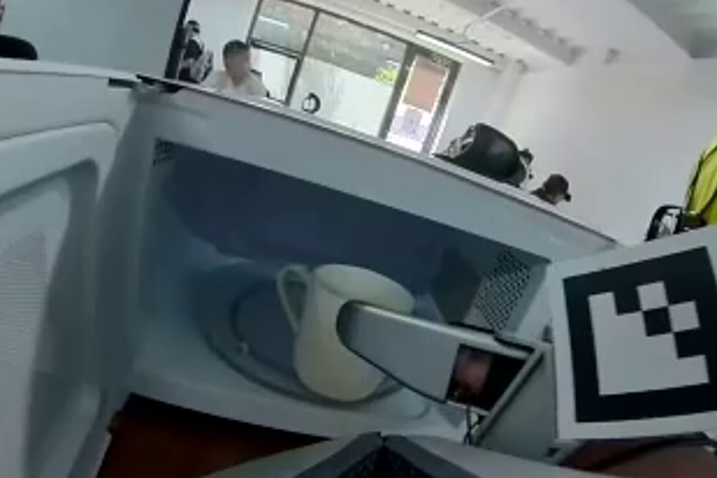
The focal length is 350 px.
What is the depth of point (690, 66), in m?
2.46
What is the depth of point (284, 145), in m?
0.19
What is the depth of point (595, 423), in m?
0.10
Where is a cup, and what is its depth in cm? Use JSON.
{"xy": [328, 367], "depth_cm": 27.5}
